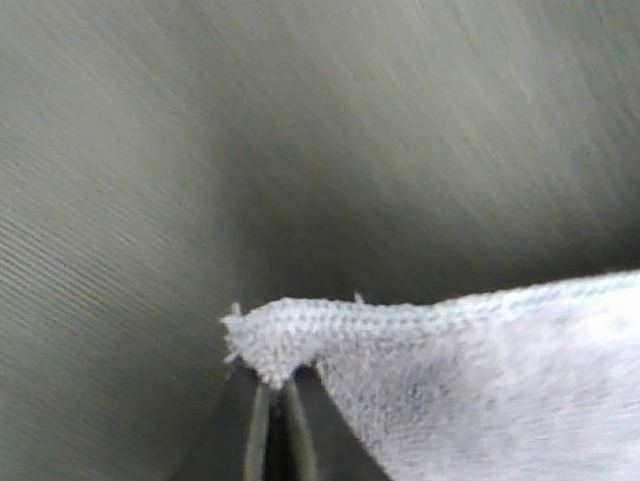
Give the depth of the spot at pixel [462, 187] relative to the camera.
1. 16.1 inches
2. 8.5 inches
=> 2. 8.5 inches
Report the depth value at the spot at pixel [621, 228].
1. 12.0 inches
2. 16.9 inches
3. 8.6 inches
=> 3. 8.6 inches
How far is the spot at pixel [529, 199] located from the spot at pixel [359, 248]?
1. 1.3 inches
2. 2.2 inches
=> 2. 2.2 inches
